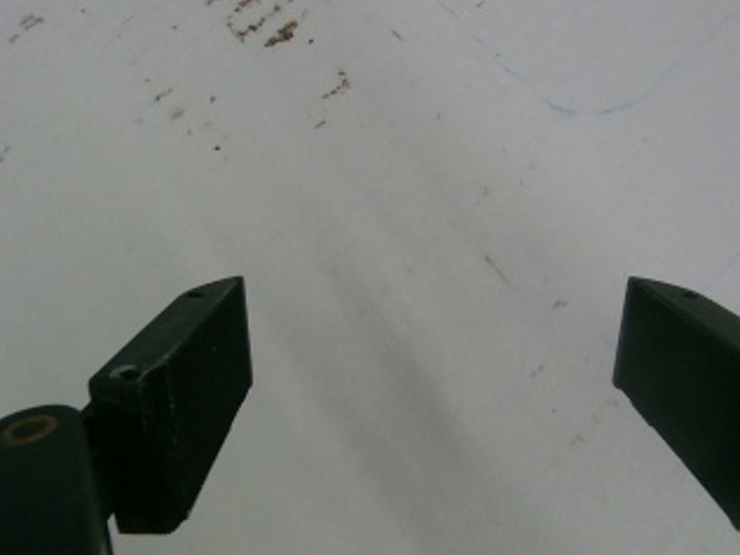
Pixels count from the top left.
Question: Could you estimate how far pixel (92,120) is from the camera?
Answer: I'd say 20.2 centimetres.

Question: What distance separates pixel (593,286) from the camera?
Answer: It's 19.0 centimetres away.

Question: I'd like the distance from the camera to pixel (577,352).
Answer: Close to 18.5 centimetres.

